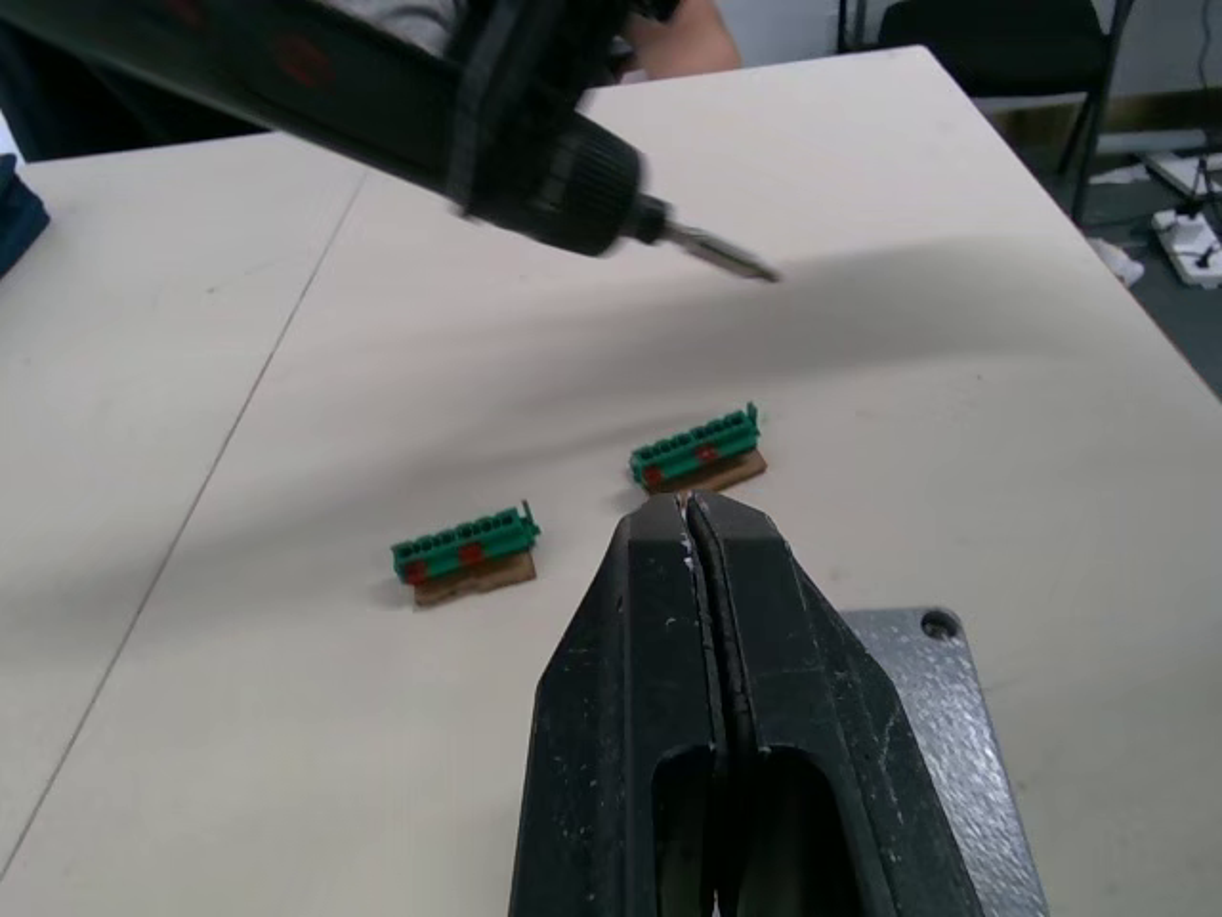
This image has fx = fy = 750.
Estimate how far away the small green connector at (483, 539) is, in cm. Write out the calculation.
Real span ≈ 4.6 cm
Edge pixels: (396, 569), (534, 523)
Apparent span = √((534 - 396)² + (569 - 523)²) = 145 px
Distance = focal length × real span / apparent span = 750 × 4.6 / 145 = 23.8 cm
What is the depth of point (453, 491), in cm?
27.6
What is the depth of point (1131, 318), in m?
0.294
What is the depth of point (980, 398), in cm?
27.4
